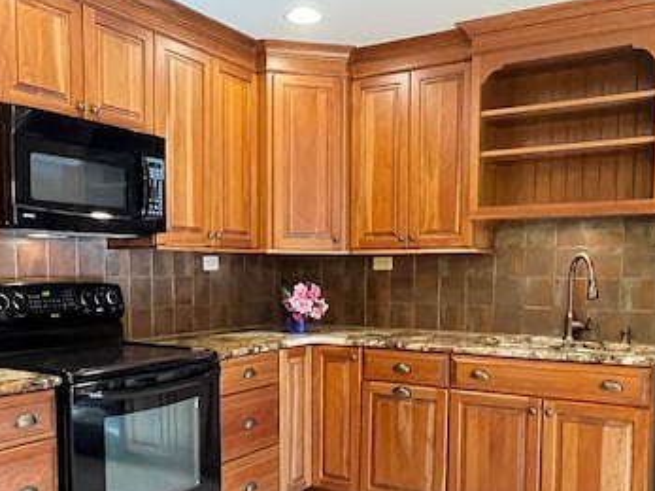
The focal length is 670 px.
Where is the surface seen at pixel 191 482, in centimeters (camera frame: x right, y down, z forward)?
(-53, 93, 254)

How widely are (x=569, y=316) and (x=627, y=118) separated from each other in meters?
0.96

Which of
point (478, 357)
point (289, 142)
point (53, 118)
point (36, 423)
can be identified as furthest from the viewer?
point (289, 142)

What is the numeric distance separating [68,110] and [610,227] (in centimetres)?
248

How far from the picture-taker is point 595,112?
3.35 meters

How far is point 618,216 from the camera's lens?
3.24 meters

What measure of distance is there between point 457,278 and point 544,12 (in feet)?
4.41

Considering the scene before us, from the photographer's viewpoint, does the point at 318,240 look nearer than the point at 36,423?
No

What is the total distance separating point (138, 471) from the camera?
2300 mm

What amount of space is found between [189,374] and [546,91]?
2.25m

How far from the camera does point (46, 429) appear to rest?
203cm

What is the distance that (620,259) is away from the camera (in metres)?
3.27

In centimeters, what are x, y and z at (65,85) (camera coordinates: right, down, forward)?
(-97, -58, 252)

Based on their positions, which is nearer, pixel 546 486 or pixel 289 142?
pixel 546 486

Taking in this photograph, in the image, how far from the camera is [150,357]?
2.45m

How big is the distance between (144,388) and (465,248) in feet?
5.83

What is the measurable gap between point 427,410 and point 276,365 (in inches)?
29.1

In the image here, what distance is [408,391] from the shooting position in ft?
10.3

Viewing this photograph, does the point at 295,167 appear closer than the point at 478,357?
No

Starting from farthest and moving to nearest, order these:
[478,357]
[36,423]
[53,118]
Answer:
1. [478,357]
2. [53,118]
3. [36,423]

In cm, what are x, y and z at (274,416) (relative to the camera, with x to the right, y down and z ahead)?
(-25, 81, 310)

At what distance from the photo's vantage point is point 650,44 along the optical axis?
298 cm

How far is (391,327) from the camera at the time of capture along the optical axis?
3.83 metres
